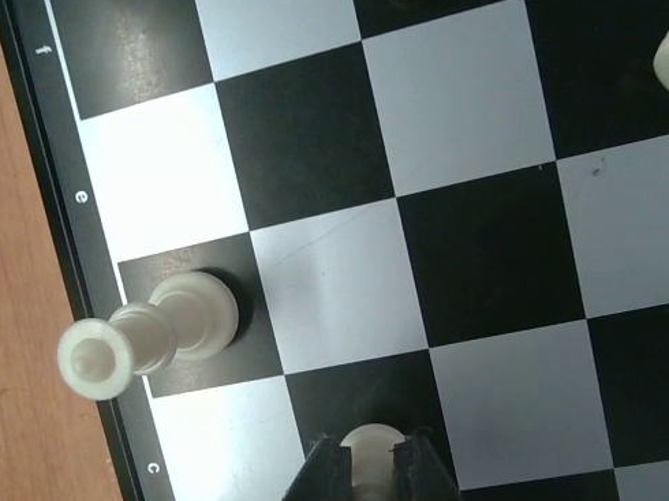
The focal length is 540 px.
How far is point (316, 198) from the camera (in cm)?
11.0
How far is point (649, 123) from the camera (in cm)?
9.9
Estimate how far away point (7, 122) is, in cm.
13.6
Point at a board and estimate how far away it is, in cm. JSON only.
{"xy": [462, 215], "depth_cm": 10.6}
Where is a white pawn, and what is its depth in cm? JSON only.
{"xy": [189, 318], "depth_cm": 10.4}
